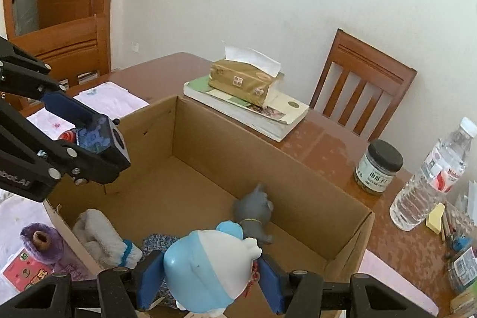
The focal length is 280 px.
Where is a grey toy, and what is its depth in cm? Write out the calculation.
Position in the image: (253, 209)
Endpoints: (245, 196), (270, 243)
Span in pixels = √((270 − 245)² + (243 − 196)²) = 53 px
Actual span ≈ 6.3 cm
Distance from the camera = focal length × actual span ÷ span in pixels = 280 × 6.3 ÷ 53 = 33.3 cm
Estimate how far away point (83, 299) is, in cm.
8.6
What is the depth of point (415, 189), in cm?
35.7
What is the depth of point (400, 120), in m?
0.99
